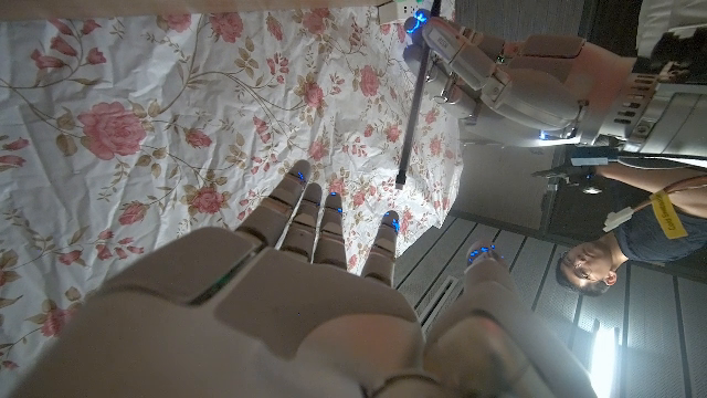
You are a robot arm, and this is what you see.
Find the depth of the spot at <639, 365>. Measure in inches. 45.8 inches
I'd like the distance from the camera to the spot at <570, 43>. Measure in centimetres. 18.2 centimetres
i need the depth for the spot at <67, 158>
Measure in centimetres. 37.1 centimetres
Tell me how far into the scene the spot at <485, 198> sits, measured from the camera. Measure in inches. 87.2 inches
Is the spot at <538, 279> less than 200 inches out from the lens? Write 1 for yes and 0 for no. 1
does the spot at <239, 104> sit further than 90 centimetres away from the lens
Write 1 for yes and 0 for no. 0
